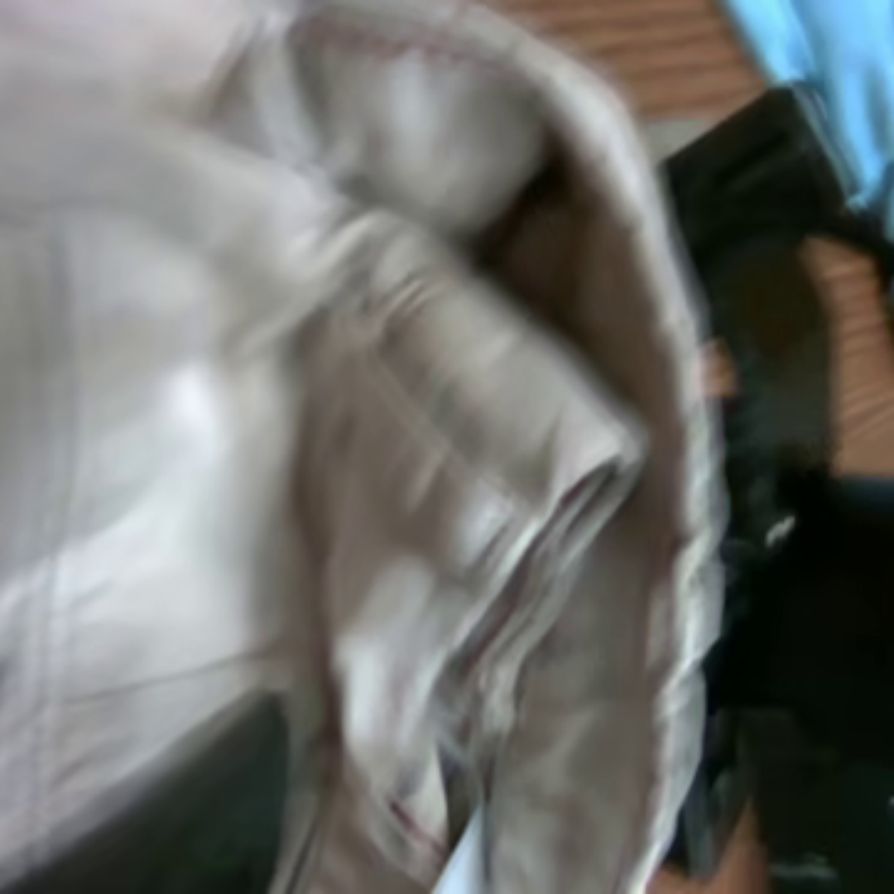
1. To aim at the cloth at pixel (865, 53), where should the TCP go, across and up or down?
right 0.137 metres, then up 0.074 metres
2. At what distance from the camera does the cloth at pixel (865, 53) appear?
0.326 metres
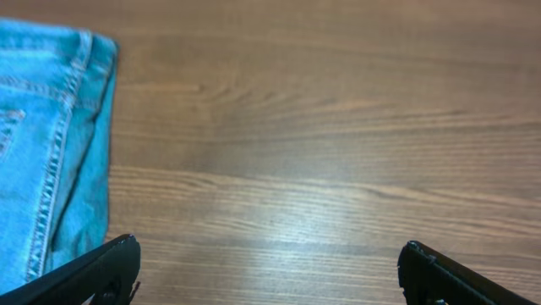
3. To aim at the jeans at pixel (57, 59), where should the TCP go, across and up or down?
left 0.236 metres, then up 0.033 metres
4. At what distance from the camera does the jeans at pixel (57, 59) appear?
0.299 metres
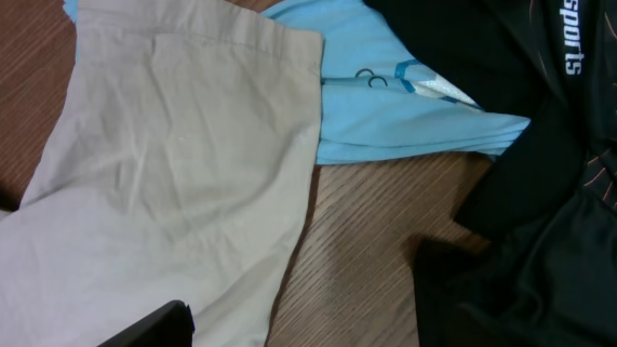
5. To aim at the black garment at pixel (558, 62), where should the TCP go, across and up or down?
right 0.152 metres, then up 0.055 metres
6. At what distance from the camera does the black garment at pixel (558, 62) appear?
0.222 metres
